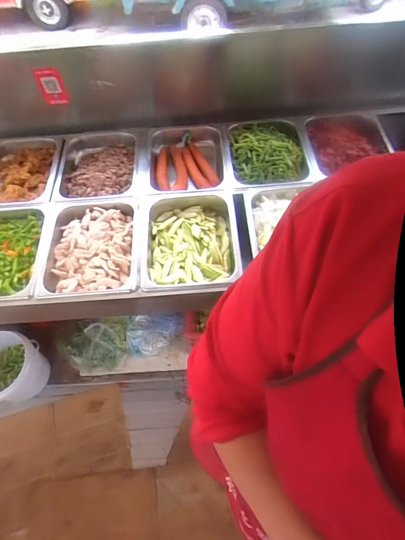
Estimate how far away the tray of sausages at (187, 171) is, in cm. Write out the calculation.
Edges: (150, 167), (225, 167)
Physical size: about 26.1 cm
Size in pixels = 225 - 150 = 75 px
Focal length: about 340 px
Depth = focal length * physical size / size in pixels = 340 * 26.1 / 75 = 118.3 cm
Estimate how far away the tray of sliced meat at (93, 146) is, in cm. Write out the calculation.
Edges: (59, 164), (144, 164)
Physical size: about 29.5 cm
Size in pixels = 144 - 59 = 85 px
Depth = focal length * physical size / size in pixels = 340 * 29.5 / 85 = 118.0 cm
